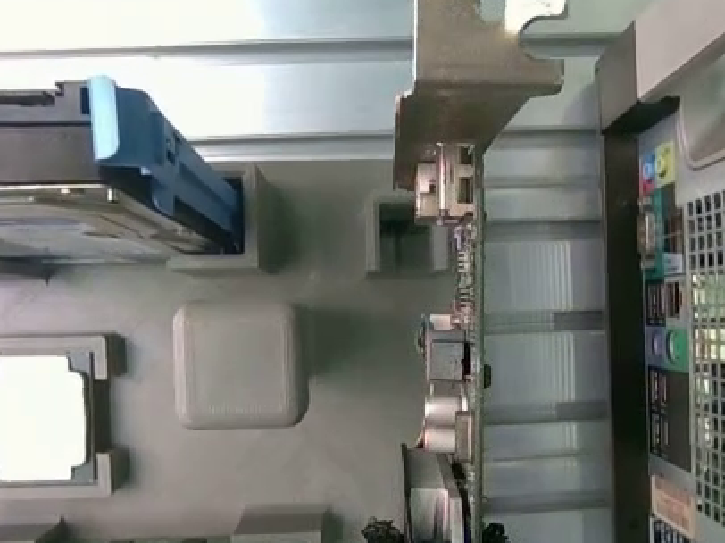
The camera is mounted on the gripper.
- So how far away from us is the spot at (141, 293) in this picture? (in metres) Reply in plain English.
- 0.295 m, roughly.
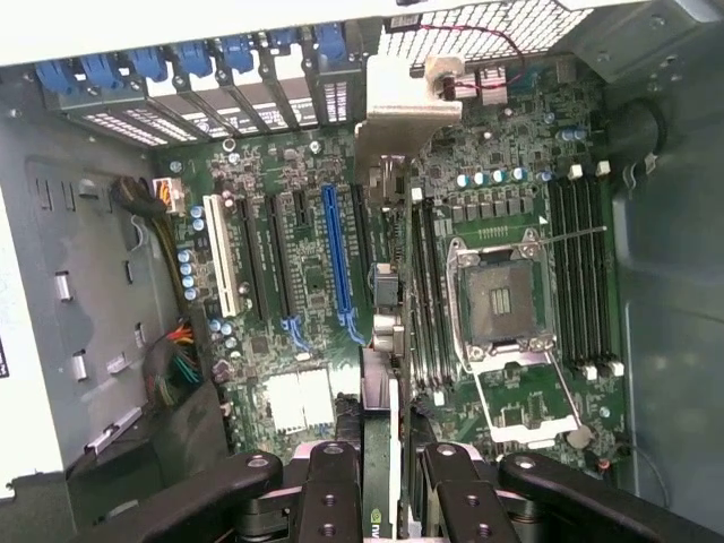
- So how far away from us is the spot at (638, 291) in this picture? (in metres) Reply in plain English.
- 0.314 m, roughly.
